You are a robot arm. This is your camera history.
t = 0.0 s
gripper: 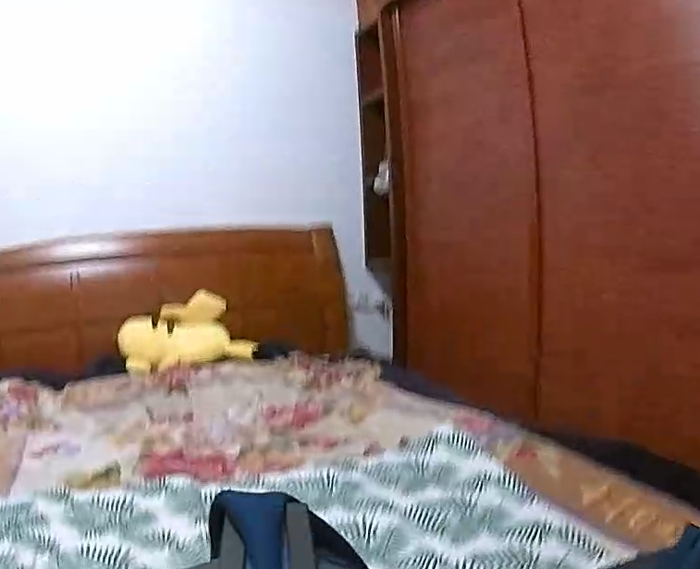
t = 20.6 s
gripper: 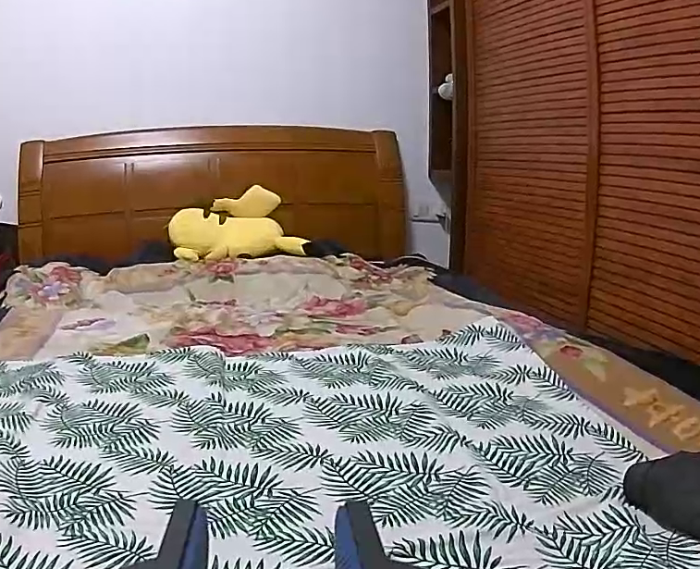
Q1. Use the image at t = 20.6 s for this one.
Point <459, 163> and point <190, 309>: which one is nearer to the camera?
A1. point <190, 309>

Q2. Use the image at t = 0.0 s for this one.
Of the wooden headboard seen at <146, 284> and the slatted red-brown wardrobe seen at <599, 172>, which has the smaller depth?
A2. the slatted red-brown wardrobe

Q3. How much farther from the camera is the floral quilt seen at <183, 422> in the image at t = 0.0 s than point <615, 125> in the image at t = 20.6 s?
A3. 0.30m

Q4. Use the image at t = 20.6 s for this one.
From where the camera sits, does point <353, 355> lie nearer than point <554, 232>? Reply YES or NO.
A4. YES

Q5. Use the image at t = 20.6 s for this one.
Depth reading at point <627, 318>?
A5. 1.20m

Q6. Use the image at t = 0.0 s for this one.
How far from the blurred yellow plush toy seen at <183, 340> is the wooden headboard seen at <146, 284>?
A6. 0.30m

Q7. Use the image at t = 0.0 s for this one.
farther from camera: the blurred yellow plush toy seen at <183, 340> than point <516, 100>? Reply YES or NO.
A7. YES

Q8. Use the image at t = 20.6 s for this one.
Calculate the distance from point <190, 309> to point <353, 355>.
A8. 0.59m

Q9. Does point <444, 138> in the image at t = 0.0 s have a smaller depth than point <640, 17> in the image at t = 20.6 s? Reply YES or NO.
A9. NO

